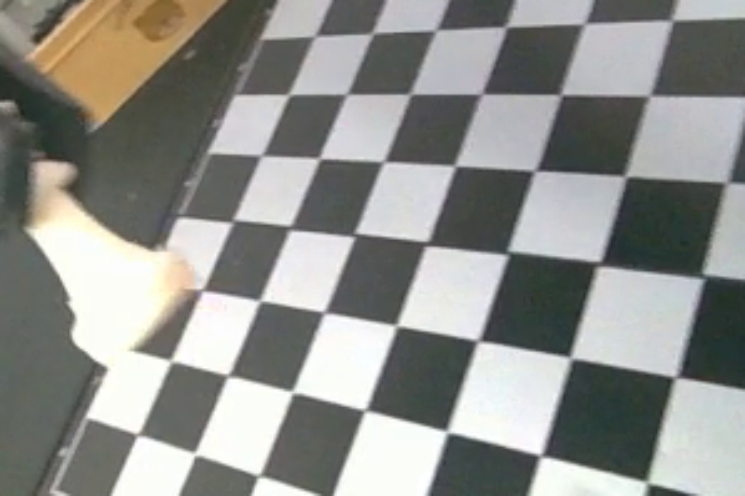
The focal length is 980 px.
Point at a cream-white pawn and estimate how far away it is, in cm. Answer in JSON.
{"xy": [128, 287], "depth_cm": 13.3}
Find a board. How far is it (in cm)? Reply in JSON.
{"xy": [536, 220], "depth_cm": 32.6}
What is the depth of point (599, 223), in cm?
31.3
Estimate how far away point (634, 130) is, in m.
0.322
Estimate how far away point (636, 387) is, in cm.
28.0
